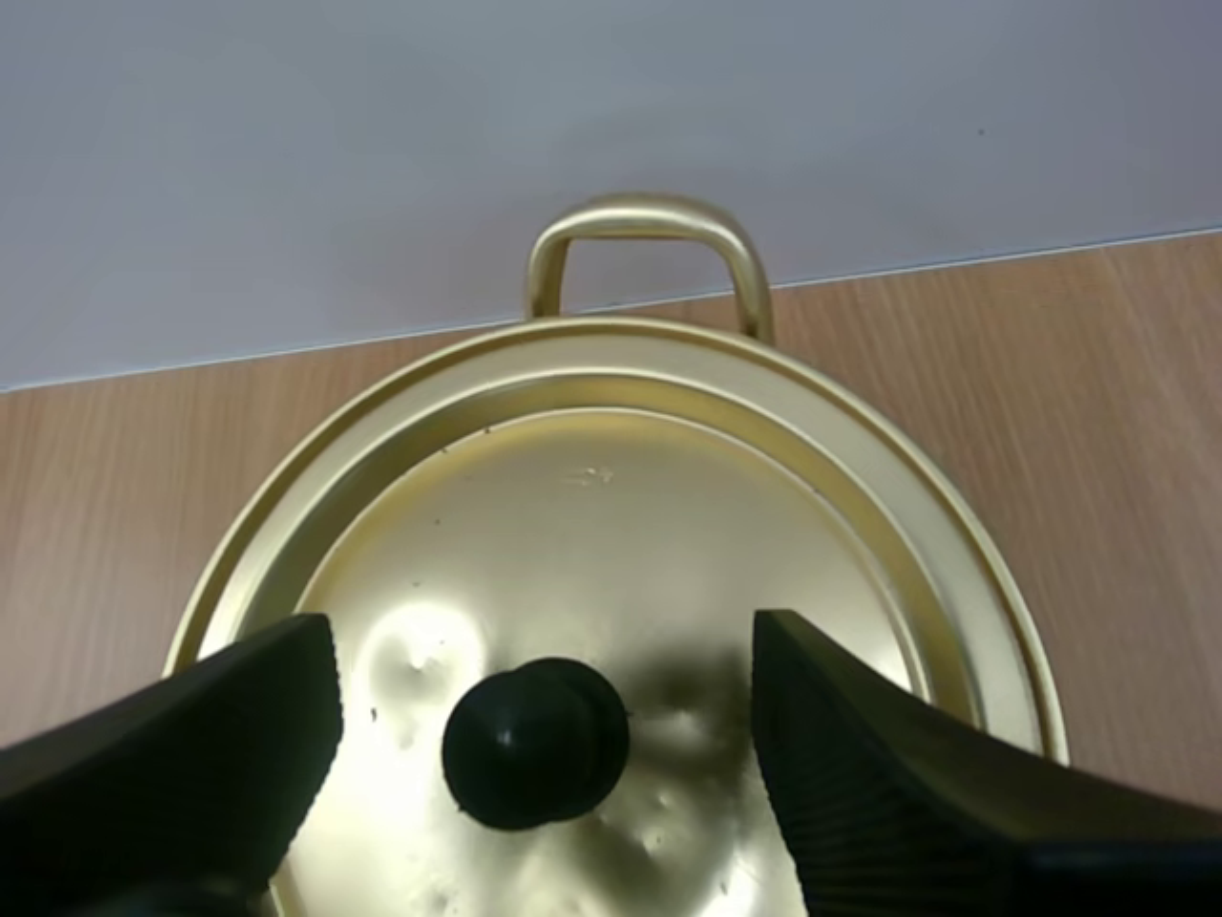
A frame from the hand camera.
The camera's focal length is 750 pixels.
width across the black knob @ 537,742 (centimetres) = 3.3
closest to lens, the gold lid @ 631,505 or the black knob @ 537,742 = black knob
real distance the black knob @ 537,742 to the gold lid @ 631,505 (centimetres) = 5.3
